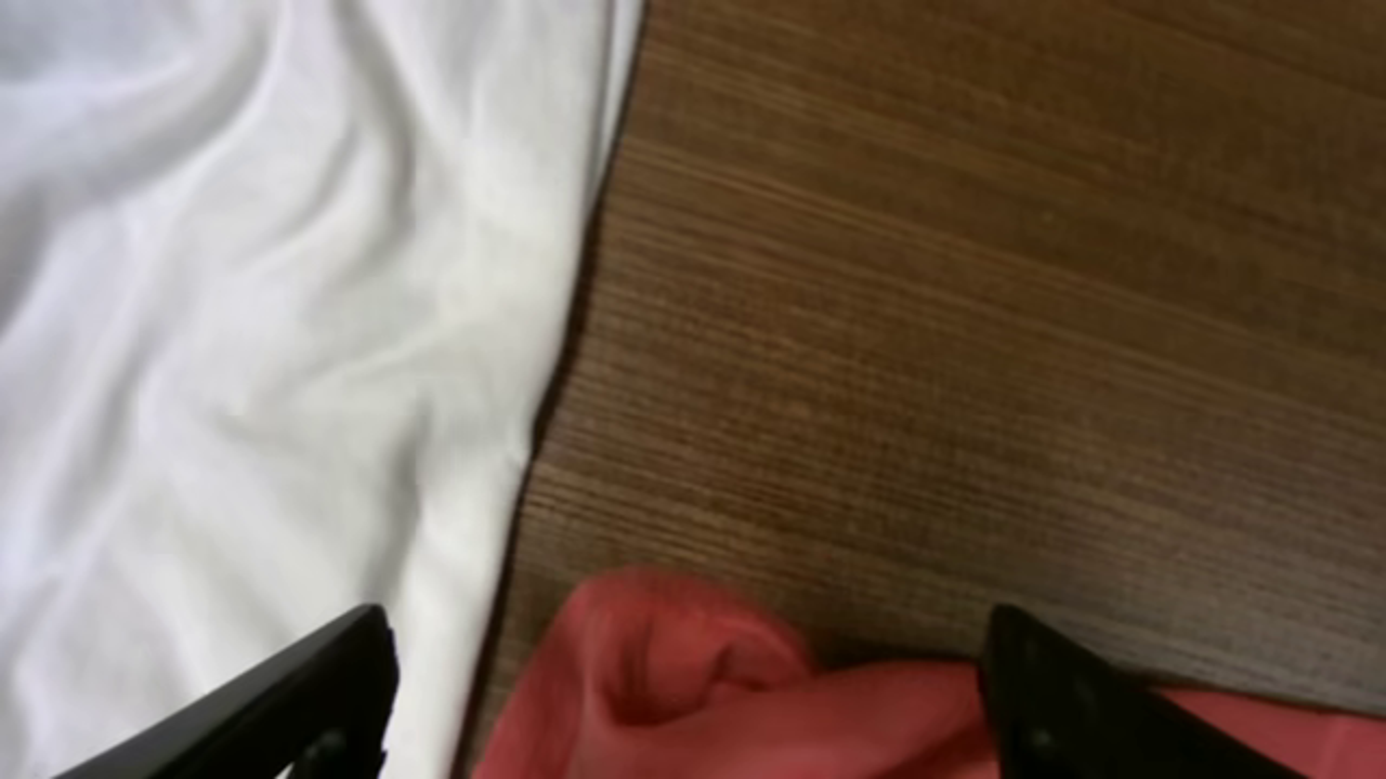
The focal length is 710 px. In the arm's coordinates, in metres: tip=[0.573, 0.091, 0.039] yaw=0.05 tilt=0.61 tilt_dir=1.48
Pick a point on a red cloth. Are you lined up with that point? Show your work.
Red cloth: at (672, 689)
Spot straight below the gripper: (665, 593)
Gap right in the picture ≈ 0.002 m
Gap up in the picture ≈ -0.018 m
Picture right, in the arm's axes = (cos(yaw), sin(yaw)) = (cos(0.05), sin(0.05)) = (0.999, 0.050)
Picture up, in the arm's axes = (-sin(yaw), cos(yaw)) = (-0.050, 0.999)
Move = gap right · picture right + gap up · picture up = 0.002 · (0.999, 0.050) + (-0.018) · (-0.050, 0.999) = (0.003, -0.018) m
Goal = tip + move = (0.573, 0.091) + (0.003, -0.018) = (0.576, 0.073) m
Distance to move = √(0.003² + (-0.018)²) = 0.018 m
Lined up (within 0.02 m)? 0.018 < 0.02, so yes
